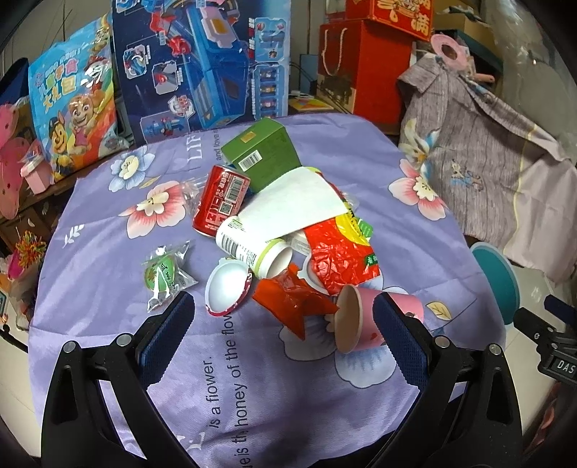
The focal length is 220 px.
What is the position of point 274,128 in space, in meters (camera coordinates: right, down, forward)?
(-0.012, -0.156, 0.303)

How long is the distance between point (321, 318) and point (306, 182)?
0.187 meters

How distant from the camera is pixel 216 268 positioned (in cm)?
26.1

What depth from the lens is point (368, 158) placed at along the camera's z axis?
44.3 cm

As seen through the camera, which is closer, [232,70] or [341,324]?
[341,324]

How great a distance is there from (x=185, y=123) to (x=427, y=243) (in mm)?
582

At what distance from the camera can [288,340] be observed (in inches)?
8.82

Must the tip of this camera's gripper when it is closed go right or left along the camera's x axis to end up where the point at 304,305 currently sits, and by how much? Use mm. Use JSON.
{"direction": "right", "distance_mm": 21}

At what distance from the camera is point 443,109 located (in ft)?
1.449

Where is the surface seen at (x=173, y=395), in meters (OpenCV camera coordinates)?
(-0.117, 0.175, 0.170)

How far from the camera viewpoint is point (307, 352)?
0.214m

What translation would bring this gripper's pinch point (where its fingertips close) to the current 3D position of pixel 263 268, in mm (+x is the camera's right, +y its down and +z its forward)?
(-20, 3, 109)

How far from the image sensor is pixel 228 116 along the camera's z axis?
486mm

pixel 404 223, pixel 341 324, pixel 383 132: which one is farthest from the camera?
pixel 383 132

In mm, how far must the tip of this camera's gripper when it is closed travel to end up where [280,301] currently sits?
68

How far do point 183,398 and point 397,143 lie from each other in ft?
2.645

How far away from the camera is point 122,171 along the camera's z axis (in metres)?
0.427

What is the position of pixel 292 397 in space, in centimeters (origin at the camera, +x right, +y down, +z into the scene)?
(1.0, 16.6, 17.9)

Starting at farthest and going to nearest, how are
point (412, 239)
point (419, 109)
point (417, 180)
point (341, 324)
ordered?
1. point (419, 109)
2. point (417, 180)
3. point (412, 239)
4. point (341, 324)

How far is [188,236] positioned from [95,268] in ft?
0.609

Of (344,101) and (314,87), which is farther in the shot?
(314,87)

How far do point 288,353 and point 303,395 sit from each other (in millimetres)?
51

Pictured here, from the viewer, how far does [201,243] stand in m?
0.310

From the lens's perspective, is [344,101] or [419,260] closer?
[419,260]

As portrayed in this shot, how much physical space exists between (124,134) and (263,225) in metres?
0.643

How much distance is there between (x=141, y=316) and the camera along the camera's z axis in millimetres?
224

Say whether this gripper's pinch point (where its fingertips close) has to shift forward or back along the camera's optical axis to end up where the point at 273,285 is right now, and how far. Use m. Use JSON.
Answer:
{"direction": "forward", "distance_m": 0.071}
